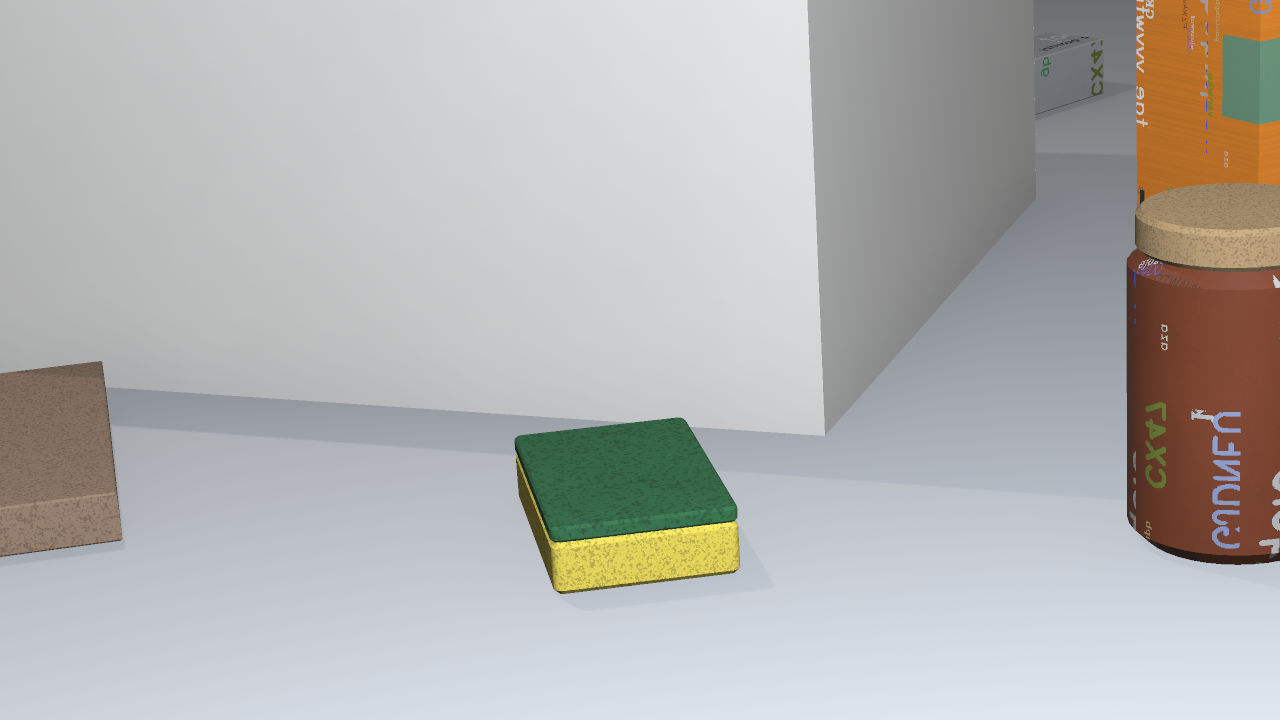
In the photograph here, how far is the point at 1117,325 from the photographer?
1202 millimetres

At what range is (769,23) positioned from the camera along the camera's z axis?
1034mm

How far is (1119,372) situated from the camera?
113.7cm

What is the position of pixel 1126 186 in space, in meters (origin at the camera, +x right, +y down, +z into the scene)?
(0.272, -0.097, 1.447)

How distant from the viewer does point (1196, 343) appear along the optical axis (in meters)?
0.898

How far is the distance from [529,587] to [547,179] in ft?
0.711

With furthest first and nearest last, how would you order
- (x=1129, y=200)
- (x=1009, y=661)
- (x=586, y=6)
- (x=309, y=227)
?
1. (x=1129, y=200)
2. (x=309, y=227)
3. (x=586, y=6)
4. (x=1009, y=661)

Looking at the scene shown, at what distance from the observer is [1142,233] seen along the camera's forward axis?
91.1 centimetres

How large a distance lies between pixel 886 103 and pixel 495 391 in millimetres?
214

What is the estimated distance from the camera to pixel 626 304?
1.095m

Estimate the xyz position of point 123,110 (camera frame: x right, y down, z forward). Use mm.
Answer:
(-230, -111, 1155)

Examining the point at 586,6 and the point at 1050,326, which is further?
the point at 1050,326

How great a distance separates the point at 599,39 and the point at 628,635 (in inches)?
11.08

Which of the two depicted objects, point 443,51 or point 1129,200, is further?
point 1129,200

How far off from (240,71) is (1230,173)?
0.427 metres

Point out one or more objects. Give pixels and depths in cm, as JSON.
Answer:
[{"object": "sponge", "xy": [626, 505], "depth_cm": 94.3}]

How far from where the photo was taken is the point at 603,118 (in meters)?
1.073

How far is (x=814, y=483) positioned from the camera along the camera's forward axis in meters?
1.028
